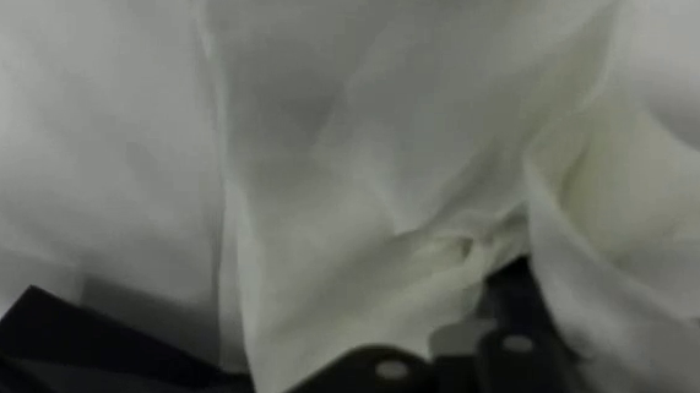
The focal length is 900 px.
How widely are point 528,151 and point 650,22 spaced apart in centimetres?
2.8

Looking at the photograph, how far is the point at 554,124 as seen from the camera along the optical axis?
150 millimetres

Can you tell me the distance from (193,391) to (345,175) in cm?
6.2

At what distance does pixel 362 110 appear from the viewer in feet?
0.53

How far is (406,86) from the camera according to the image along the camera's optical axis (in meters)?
0.16

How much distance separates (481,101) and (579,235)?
2.8 cm

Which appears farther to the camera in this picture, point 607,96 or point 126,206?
point 126,206

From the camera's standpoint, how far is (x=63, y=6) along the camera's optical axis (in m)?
0.18

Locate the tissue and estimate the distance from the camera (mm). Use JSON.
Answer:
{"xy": [375, 94], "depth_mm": 159}

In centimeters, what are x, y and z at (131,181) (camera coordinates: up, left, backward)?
(0.3, 4.8, -19.9)

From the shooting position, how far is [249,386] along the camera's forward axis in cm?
19.4

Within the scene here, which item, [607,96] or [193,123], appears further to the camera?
[193,123]

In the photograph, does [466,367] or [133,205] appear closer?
[466,367]

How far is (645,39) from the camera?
0.463ft

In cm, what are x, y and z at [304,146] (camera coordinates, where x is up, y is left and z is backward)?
(0.9, 0.8, -16.9)

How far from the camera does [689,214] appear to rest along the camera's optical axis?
0.15 metres

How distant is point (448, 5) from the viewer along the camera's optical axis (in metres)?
0.15

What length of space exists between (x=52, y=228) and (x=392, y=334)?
0.09 meters
